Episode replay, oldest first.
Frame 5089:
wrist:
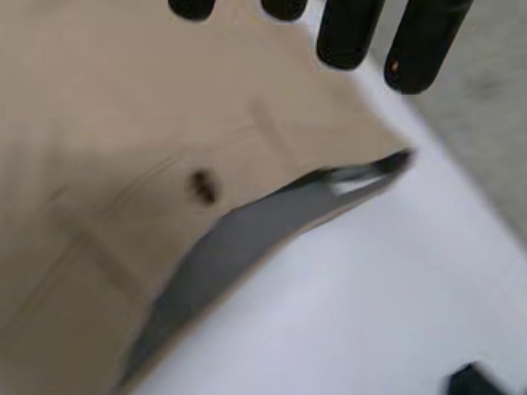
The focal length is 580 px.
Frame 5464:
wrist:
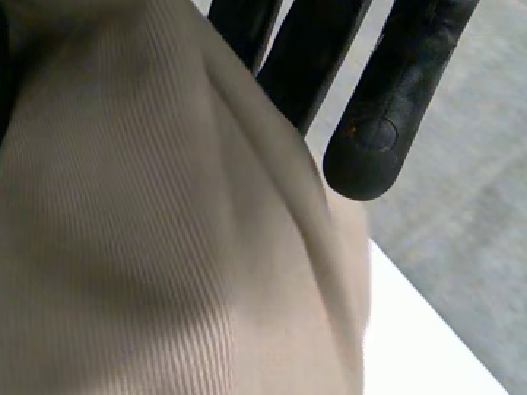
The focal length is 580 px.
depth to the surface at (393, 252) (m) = 0.63
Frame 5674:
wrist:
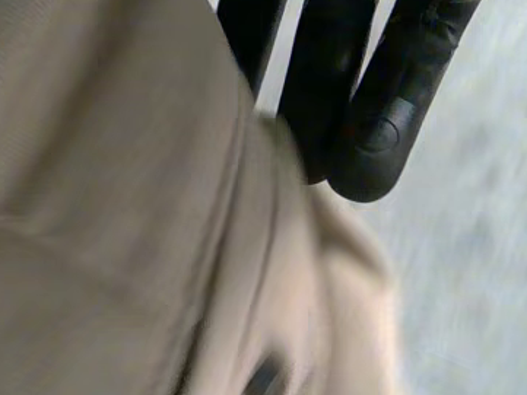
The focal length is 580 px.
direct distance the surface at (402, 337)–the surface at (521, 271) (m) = 0.11
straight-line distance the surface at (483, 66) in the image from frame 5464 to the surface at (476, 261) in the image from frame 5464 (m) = 0.20
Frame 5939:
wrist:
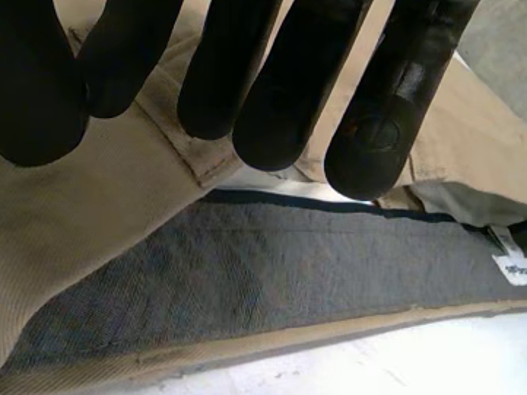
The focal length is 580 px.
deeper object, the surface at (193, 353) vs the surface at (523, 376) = surface at (523, 376)
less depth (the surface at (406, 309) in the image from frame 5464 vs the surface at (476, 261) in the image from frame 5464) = surface at (406, 309) in the image from frame 5464
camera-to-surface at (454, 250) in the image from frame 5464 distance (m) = 0.60
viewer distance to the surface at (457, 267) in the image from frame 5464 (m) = 0.60
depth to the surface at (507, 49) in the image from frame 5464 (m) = 0.60
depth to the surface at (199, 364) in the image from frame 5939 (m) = 0.14
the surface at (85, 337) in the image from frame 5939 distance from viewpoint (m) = 0.12
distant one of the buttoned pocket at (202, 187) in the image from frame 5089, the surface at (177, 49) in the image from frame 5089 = surface at (177, 49) in the image from frame 5089
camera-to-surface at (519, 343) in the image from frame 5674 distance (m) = 0.48
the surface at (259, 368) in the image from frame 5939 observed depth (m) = 0.15
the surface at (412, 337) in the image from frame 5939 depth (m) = 0.21
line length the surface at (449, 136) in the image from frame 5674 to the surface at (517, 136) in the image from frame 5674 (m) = 0.06
